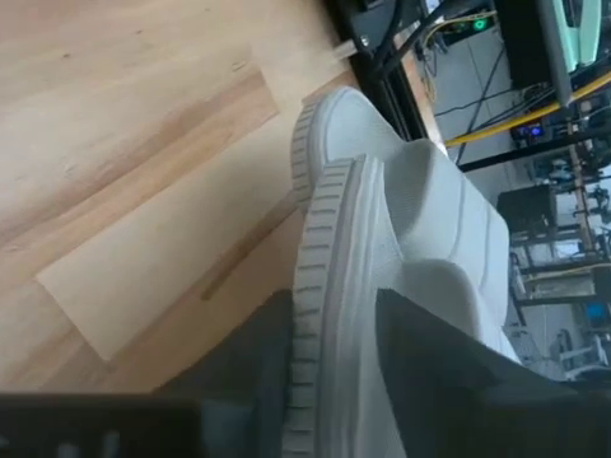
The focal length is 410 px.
[request] what is distance of the spot at (x=63, y=342) to the camera
[reply] About 14.5cm from the camera.
[request] Can you see whether the spot at (x=587, y=233) or the spot at (x=407, y=286) is farther from the camera?
[reply] My answer is the spot at (x=587, y=233).
[request] What's the distance between the spot at (x=589, y=321) and the spot at (x=19, y=149)?
[reply] Just about 442.0cm.
[request] Between the spot at (x=19, y=149) and the spot at (x=355, y=392), which is at greater depth?
[reply] Looks like the spot at (x=19, y=149).
[request] Estimate, in the real 3D scene, the distance from the spot at (x=63, y=342) to the spot at (x=359, y=361).
[reply] approx 11.1cm
